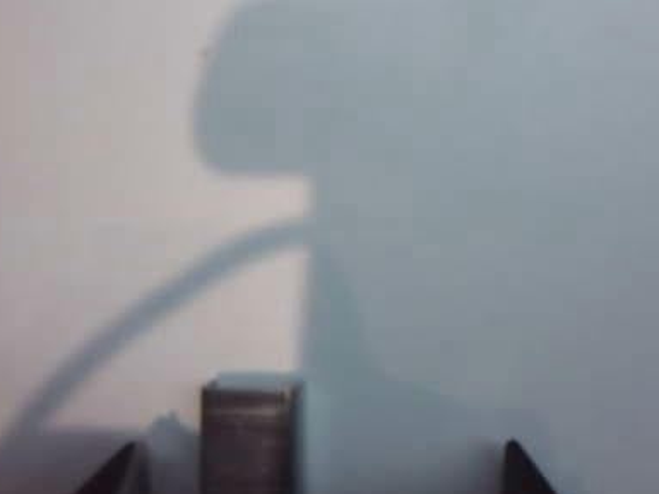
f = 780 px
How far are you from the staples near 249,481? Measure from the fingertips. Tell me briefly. The distance separating the staples near 249,481 from the fingertips is 0.9 cm.
